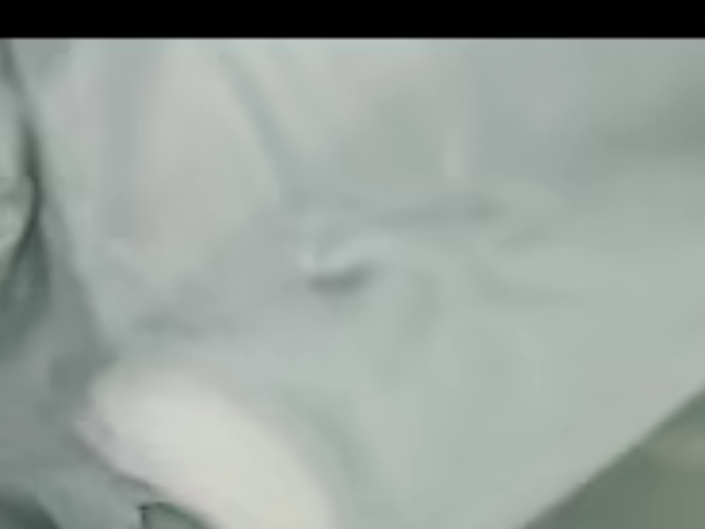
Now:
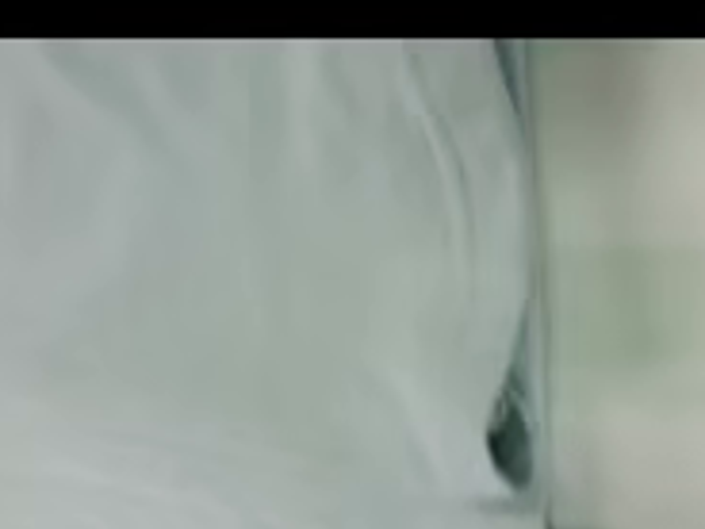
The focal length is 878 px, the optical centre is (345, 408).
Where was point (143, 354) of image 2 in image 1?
[581, 210]
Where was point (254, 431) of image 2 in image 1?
[696, 313]
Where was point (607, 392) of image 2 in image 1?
out of view
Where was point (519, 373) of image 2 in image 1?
out of view
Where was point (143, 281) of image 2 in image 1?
[627, 112]
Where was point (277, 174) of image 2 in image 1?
out of view
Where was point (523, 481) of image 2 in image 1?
out of view
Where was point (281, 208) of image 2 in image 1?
out of view
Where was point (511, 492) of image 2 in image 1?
out of view
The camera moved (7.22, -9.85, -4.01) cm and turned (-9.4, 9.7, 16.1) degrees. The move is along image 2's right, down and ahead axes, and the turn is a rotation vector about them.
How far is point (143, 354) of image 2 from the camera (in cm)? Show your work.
Match in image 1: (581, 210)
Lens distortion: small
With the camera's turn undone = (581, 210) rotated by (9.4, -9.7, -16.1) degrees = (352, 20)
Disparity in y = 20 - 354 = -334 px
Pixels from centre = 20 - 408 = -388 px
Depth = (focal length * move down - pixels from centre * move ahead) / disparity = (878 * (-9.85) - (-388) * (-4.01)) / (-334) = (-8648.3 - 1555.88) / (-334) = -10204.18 / (-334) = 30.6 cm
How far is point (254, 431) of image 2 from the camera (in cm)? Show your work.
Match in image 1: (696, 313)
Lens distortion: small
With the camera's turn undone = (696, 313) rotated by (9.4, -9.7, -16.1) degrees = (486, 100)
Disparity in y = 100 - 431 = -331 px
Pixels from centre = 100 - 408 = -308 px
Depth = (focal length * move down - pixels from centre * move ahead) / disparity = (878 * (-9.85) - (-308) * (-4.01)) / (-331) = (-8648.3 - 1235.08) / (-331) = -9883.38 / (-331) = 29.9 cm
